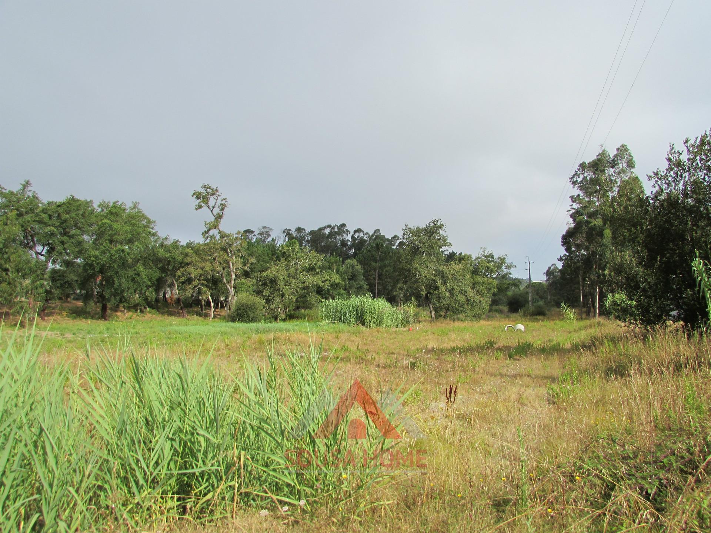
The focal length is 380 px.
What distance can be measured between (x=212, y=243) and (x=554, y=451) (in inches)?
1430

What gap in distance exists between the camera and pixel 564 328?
18.5 metres

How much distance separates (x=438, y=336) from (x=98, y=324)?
21866 mm

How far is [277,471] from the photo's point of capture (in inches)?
87.8

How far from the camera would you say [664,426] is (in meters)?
3.01

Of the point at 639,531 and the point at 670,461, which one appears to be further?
the point at 670,461

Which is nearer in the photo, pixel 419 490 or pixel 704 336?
pixel 419 490

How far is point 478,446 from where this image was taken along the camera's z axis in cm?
331

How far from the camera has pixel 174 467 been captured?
220cm

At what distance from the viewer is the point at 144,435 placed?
2.29 meters

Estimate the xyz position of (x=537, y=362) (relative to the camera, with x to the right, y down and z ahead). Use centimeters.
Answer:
(394, 208, 826)

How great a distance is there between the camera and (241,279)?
1662 inches

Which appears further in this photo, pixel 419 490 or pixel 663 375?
pixel 663 375

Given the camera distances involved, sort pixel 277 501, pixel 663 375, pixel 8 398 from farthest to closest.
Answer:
1. pixel 663 375
2. pixel 277 501
3. pixel 8 398

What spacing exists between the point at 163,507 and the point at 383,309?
73.5 feet

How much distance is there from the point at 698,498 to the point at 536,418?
2.19 m

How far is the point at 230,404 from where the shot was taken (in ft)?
8.58

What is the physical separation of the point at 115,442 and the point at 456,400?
427 cm

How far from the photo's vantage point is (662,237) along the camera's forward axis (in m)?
8.66

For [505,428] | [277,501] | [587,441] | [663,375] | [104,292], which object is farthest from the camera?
[104,292]

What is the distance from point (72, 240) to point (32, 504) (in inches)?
1596

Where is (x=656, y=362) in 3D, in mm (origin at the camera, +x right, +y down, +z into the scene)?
(4159, 1335, 5289)

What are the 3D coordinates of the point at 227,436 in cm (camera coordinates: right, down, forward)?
(-75, 100, 225)
